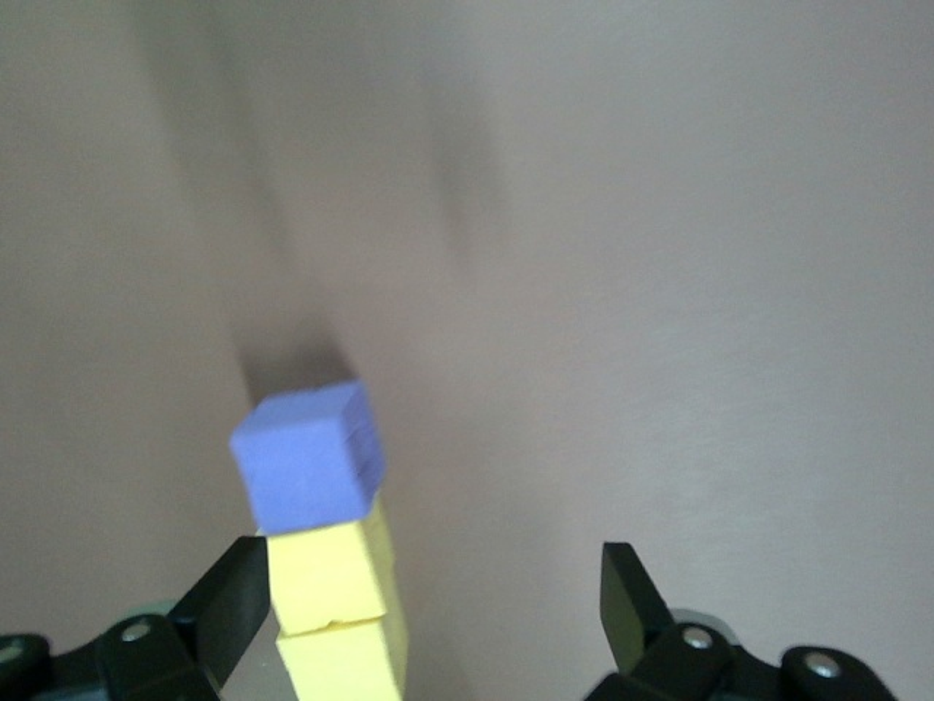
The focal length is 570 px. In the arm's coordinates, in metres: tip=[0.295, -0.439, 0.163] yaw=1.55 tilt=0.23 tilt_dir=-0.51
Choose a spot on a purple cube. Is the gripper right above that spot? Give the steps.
Purple cube: pixel (305, 454)
Going straight down, the gripper lands at: (485, 378)
Offset right in the image: about -0.088 m
Offset up in the image: about -0.024 m
Image right, in the arm's axes = (cos(yaw), sin(yaw)) = (cos(1.55), sin(1.55)) = (0.021, 1.000)
Image up, in the arm's axes = (-sin(yaw), cos(yaw)) = (-1.000, 0.021)
Move = offset right * image right + offset up * image up = -0.088 * (0.021, 1.000) + (-0.024) * (-1.000, 0.021) = (0.022, -0.089) m
Goal = tip + move = (0.295, -0.439) + (0.022, -0.089) = (0.317, -0.528) m
Distance to move = sqrt(0.022^2 + (-0.089)^2) = 0.092 m
Lined up (within 0.02 m)? 0.092 >= 0.02, so no
